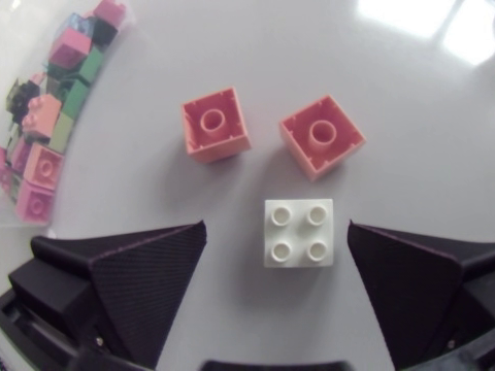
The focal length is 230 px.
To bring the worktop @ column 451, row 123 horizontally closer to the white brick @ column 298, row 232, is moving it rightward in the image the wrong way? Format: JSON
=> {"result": "yes"}
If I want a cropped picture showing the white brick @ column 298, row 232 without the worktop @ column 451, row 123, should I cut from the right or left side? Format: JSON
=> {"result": "right"}
